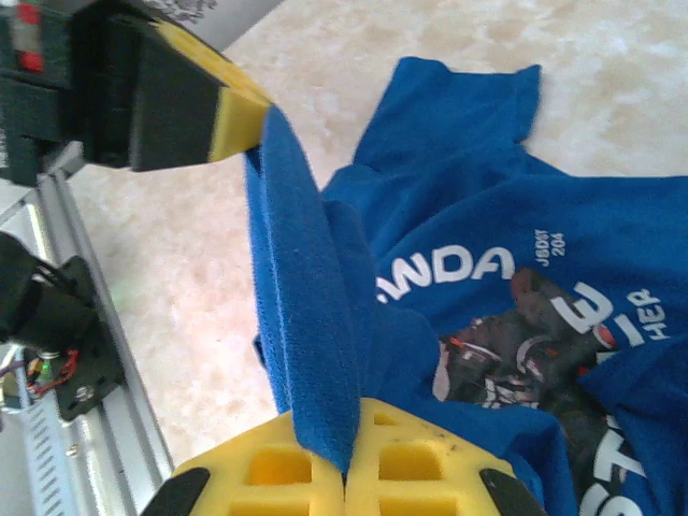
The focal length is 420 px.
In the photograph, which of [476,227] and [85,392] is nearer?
[476,227]

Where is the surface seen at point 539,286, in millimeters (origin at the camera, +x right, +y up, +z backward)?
(136, -17, -294)

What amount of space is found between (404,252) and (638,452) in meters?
0.185

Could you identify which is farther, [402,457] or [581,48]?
[581,48]

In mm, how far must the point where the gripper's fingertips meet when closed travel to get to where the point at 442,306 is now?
228

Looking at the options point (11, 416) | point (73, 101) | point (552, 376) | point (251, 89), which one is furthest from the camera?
point (11, 416)

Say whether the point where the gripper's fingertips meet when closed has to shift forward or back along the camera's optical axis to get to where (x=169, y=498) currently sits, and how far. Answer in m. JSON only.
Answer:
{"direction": "back", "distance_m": 0.037}

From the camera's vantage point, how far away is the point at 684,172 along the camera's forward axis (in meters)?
0.301

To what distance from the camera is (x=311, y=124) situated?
474mm

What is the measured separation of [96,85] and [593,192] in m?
0.310

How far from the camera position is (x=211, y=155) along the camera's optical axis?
0.193 metres

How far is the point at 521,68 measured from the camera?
40.2 cm

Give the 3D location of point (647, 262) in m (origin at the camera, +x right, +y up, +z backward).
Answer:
(0.195, 0.000, -0.270)

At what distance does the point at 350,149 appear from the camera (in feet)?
1.419

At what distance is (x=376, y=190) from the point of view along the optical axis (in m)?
0.363

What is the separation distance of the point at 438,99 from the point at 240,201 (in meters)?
0.228

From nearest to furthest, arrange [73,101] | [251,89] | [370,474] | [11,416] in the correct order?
[370,474] < [73,101] < [251,89] < [11,416]

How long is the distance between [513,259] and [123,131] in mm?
253

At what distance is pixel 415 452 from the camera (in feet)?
0.232

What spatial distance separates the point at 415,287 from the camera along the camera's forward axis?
31.9cm

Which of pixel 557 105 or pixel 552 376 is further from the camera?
pixel 557 105

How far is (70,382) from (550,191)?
0.462m

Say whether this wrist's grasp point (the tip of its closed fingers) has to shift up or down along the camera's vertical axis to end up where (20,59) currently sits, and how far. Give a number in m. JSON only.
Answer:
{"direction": "up", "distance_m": 0.103}

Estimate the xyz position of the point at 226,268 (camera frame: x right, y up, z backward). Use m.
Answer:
(-0.116, -0.006, -0.418)

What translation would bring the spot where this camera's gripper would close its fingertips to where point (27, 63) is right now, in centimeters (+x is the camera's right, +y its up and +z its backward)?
(-10.8, 10.3, -4.8)

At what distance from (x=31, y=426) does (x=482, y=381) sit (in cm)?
43.0

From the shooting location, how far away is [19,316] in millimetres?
368
